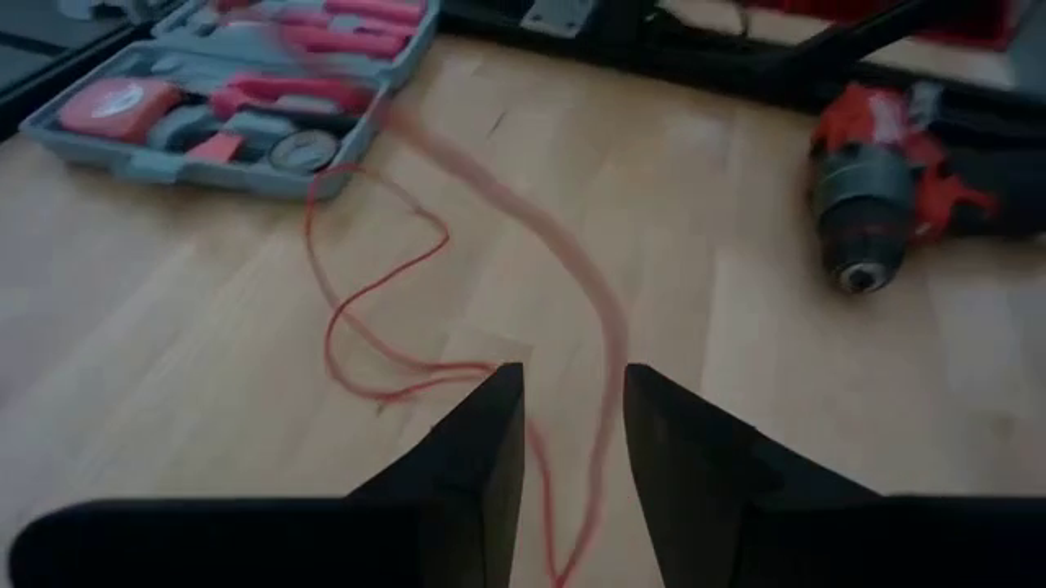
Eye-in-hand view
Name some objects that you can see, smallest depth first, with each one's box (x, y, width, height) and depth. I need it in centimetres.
red cordless drill: [811, 85, 235, 209], 30.0 cm
gray tool case: [20, 0, 420, 199], 34.1 cm
red string: [273, 23, 355, 565], 37.4 cm

